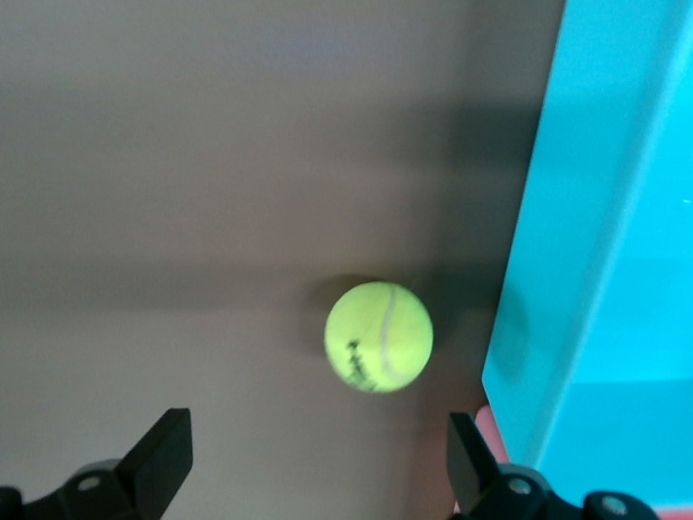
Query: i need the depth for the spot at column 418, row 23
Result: 23.0cm
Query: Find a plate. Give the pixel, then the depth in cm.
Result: no plate in this image
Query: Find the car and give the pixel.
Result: car not found
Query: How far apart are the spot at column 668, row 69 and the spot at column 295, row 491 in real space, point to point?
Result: 39.9cm
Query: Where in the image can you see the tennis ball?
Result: column 379, row 335
